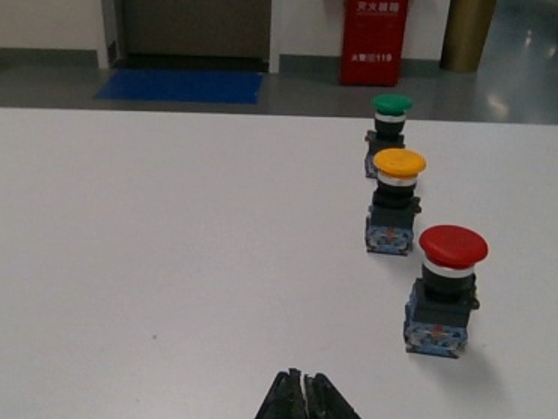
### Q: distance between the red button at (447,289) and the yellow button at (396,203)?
12.1 centimeters

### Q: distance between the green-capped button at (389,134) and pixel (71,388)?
38.0 centimeters

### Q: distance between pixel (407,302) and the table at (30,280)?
27.2 centimeters

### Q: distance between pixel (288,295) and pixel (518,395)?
16.1 centimeters

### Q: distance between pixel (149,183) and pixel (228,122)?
17.8 centimeters

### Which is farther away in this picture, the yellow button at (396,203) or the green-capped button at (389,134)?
the green-capped button

